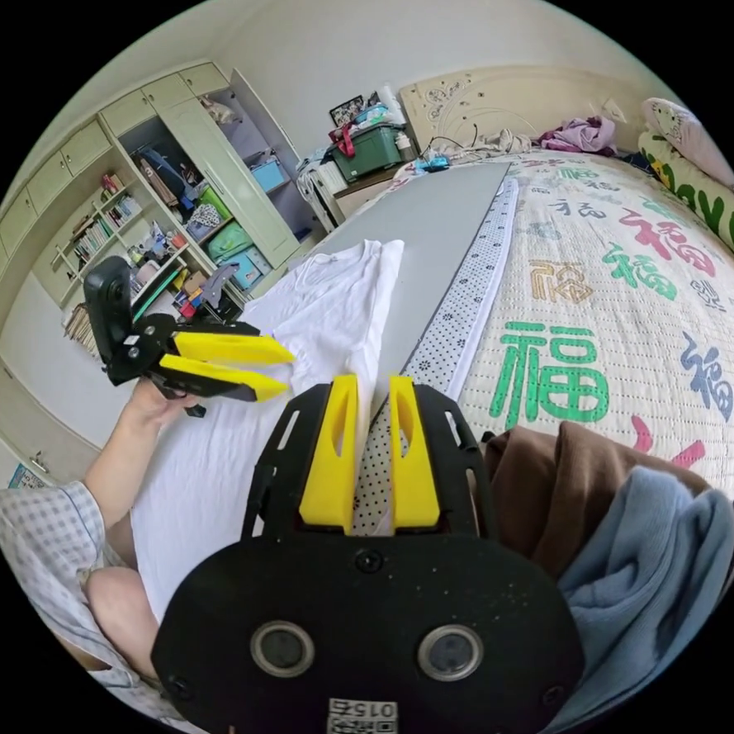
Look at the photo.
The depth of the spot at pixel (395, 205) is 0.64m.
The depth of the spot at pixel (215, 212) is 1.62m.
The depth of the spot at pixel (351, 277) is 0.39m.
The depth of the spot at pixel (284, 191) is 2.13m.
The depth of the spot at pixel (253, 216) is 1.87m.
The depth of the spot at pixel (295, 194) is 2.18m.
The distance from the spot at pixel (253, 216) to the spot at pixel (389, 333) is 2.44m.
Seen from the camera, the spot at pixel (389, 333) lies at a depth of 0.26m.
